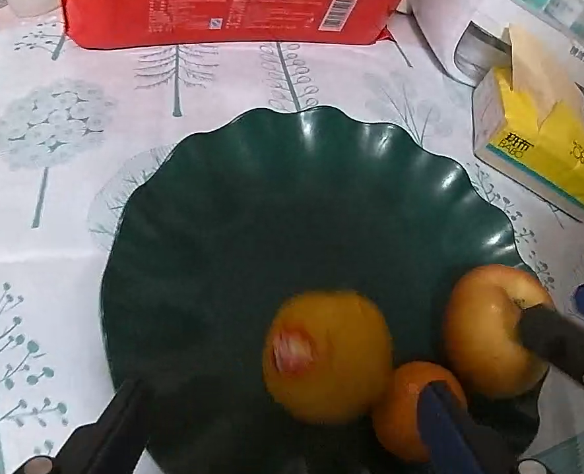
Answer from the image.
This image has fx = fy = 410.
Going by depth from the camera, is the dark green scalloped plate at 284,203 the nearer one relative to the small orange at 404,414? No.
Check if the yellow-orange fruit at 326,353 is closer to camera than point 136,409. No.
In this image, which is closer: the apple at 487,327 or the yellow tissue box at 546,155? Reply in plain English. Of the apple at 487,327 and the yellow tissue box at 546,155, the one in front from the camera's view is the apple.
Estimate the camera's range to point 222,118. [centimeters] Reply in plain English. The distance from the camera to point 222,118 is 26.0 centimeters.
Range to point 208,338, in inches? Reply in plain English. In this image, the depth of point 208,338 is roughly 6.9 inches.
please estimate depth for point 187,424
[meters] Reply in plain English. Point 187,424 has a depth from the camera of 0.144 meters.
